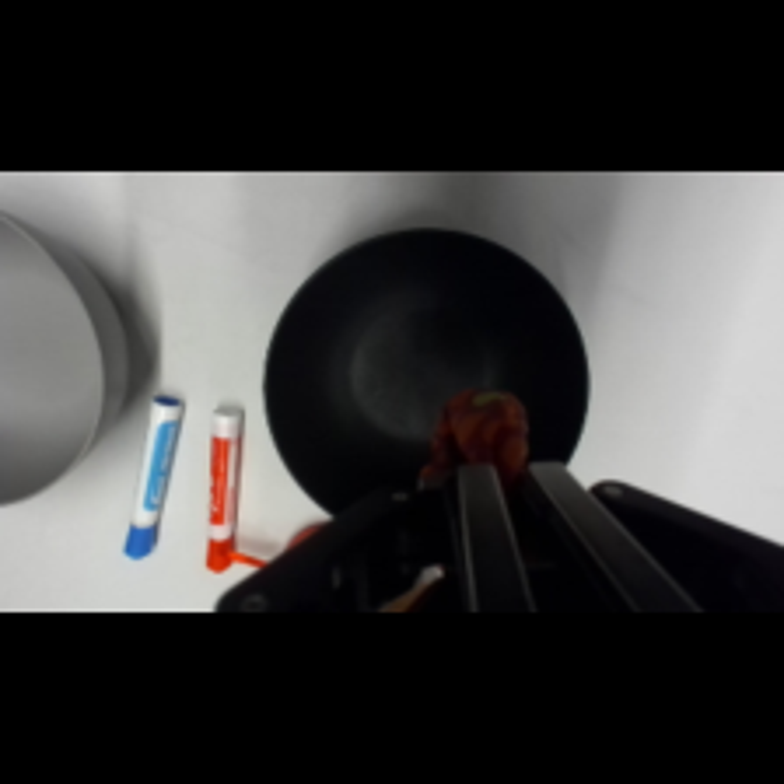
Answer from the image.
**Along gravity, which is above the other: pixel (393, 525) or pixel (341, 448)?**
Pixel (393, 525) is higher.

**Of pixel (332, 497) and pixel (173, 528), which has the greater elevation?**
Pixel (332, 497) is higher.

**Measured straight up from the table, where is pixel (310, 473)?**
Its height is 5.6 centimeters.

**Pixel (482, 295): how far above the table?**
It's 1.6 centimeters up.

